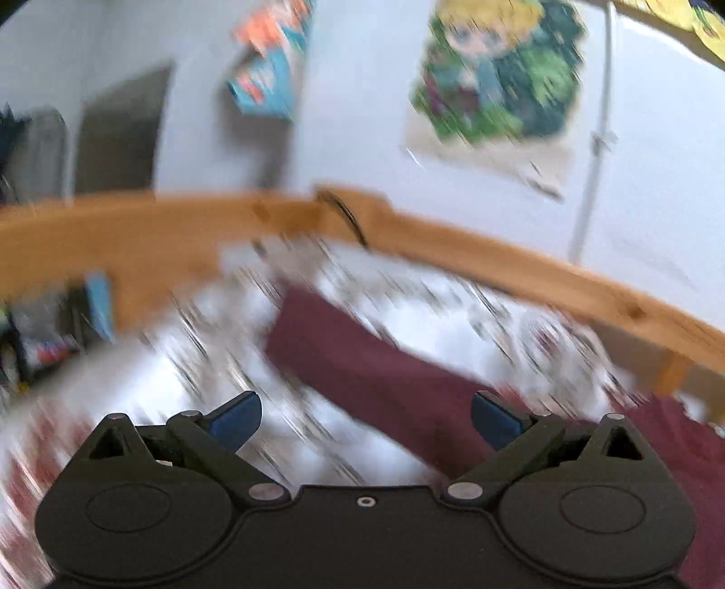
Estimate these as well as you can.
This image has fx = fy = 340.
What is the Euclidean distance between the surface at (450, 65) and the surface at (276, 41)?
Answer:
Approximately 29.4 centimeters.
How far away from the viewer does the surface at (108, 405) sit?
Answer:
Approximately 12.4 centimeters.
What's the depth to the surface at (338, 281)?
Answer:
Approximately 23.8 centimeters.
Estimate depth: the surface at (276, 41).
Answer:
Approximately 42.4 centimeters.
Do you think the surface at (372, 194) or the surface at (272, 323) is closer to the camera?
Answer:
The surface at (272, 323).
